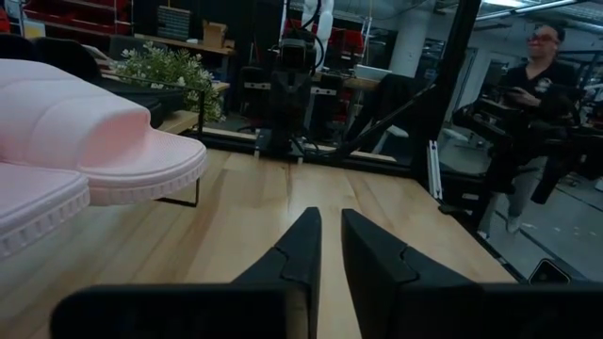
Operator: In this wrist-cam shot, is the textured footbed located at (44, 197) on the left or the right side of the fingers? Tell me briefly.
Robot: My answer: left.
